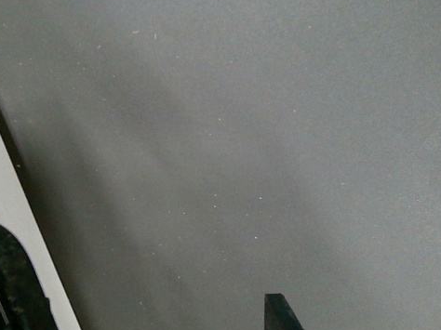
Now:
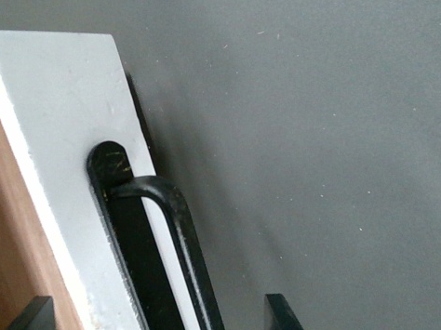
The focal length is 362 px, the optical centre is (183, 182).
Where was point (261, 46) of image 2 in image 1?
[138, 47]
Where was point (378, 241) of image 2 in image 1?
[273, 248]
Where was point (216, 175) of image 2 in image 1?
[100, 192]
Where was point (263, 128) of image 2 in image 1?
[148, 137]
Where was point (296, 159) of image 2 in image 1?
[185, 169]
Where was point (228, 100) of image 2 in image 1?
[106, 107]
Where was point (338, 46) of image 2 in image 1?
[217, 46]
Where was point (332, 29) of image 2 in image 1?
[210, 29]
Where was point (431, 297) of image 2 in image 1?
[325, 297]
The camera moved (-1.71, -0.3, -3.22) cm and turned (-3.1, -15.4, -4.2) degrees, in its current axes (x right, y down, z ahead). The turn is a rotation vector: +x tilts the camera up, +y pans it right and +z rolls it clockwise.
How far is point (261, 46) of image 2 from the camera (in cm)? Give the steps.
In image 1: (138, 47)
Lens distortion: small
With the camera's turn undone = (138, 47) rotated by (3.1, 15.4, 4.2) degrees = (247, 24)
Parallax in y = 24 - 46 = -22 px
Pixels from centre = 24 - 182 = -158 px
Depth = (focal length * move down - pixels from centre * move ahead) / parallax = (362 * (-0.3) - (-158) * (-3.22)) / (-22) = (-108.6 - 508.76) / (-22) = -617.36 / (-22) = 28.1 cm
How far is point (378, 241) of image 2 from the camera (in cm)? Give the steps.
In image 1: (273, 248)
Lens distortion: small
With the camera's turn undone = (273, 248) rotated by (3.1, 15.4, 4.2) degrees = (380, 245)
Parallax in y = 245 - 241 = 4 px, too small to triangulate
Depth by eye: about 28.3 cm
